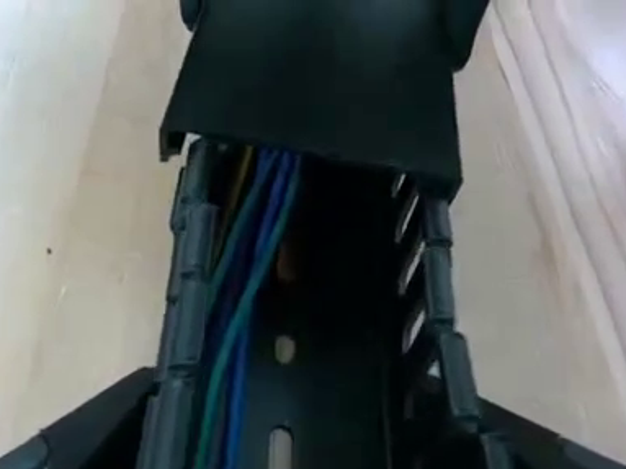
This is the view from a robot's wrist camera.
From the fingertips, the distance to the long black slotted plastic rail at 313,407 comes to 0.7 cm.
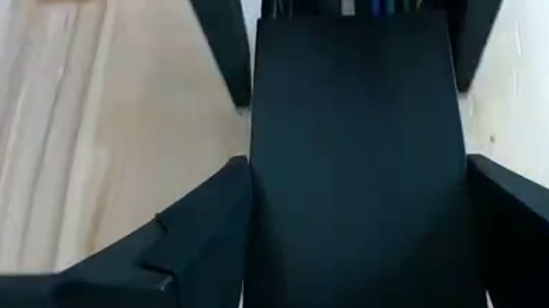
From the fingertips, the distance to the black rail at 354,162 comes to 1.7 cm.
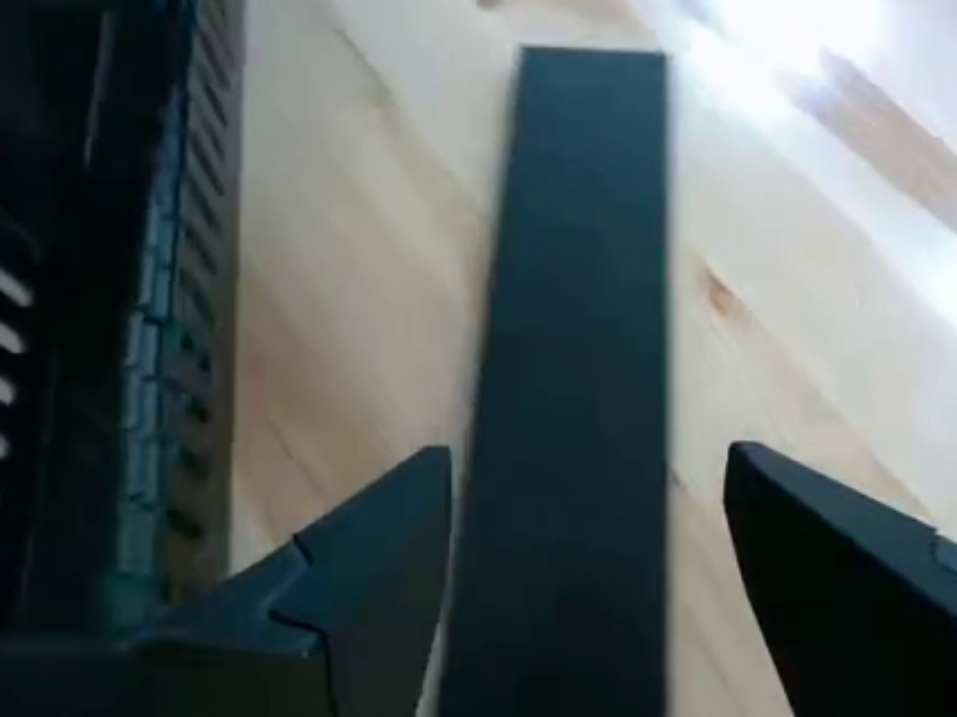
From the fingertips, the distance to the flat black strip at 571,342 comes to 9.1 cm.
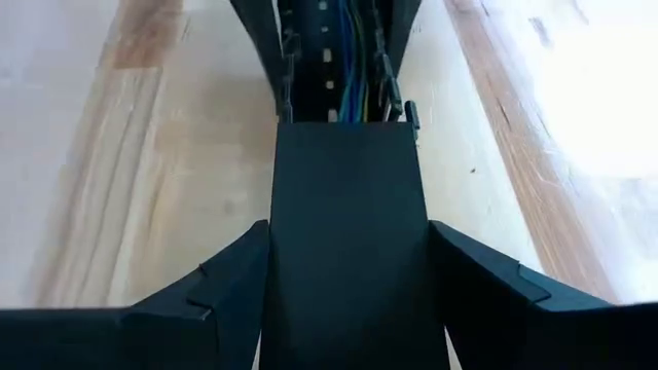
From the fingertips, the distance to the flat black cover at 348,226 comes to 1.6 cm.
